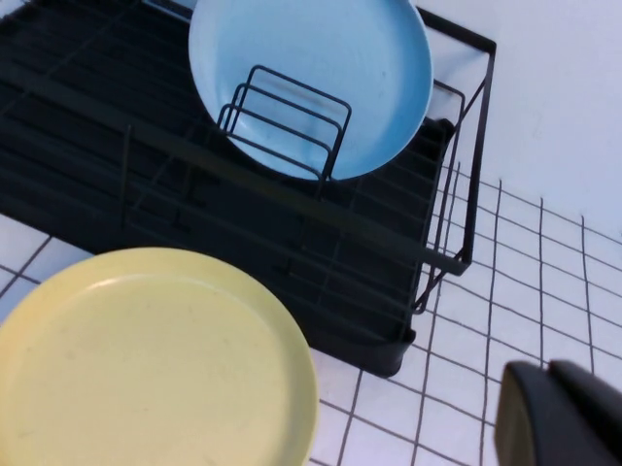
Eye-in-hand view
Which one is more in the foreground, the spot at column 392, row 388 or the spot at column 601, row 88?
The spot at column 392, row 388.

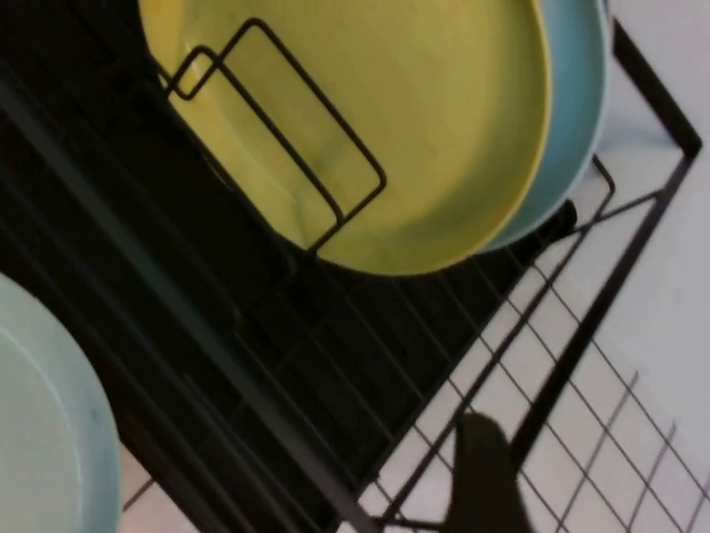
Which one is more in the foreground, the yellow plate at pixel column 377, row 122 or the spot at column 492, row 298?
The yellow plate at pixel column 377, row 122.

